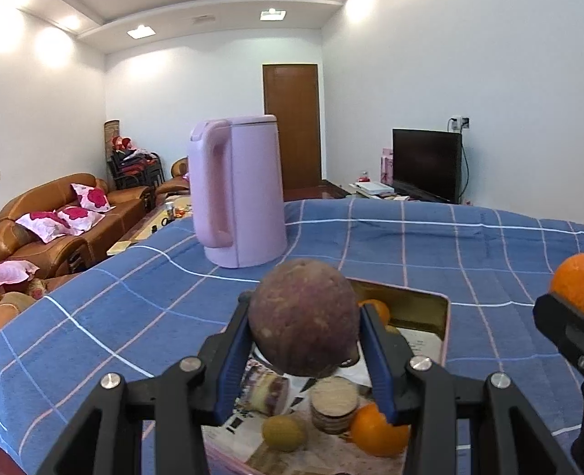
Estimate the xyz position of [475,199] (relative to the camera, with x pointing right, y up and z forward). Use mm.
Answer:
(1133, 241, 1439)

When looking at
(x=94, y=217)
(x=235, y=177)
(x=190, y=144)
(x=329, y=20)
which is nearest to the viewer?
(x=190, y=144)

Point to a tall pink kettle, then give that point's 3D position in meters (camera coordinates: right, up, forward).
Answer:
[238,192], at (-0.072, 0.060, 0.366)

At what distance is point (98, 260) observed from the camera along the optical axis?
1773 mm

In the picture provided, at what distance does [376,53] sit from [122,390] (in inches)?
119.05

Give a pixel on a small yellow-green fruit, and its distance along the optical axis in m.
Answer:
[284, 432], 0.139 m

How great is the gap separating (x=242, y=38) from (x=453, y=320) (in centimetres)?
466.6

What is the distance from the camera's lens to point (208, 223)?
0.32 meters

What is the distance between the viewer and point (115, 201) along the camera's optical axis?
9.049 ft

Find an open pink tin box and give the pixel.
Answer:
[443, 333]

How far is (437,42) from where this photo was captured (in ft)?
4.61

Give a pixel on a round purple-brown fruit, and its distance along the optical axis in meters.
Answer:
(303,315), 0.091 meters

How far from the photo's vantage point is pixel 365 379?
19.9 cm

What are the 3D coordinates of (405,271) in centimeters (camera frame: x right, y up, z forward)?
(15.4, -4.6, 35.5)

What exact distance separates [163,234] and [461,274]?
488 mm

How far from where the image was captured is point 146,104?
3.53m

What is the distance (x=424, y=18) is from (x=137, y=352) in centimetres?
241.4

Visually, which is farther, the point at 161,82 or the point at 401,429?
the point at 161,82

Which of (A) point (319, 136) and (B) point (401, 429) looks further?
(A) point (319, 136)

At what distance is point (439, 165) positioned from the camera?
1560 mm

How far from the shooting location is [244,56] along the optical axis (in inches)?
142.40
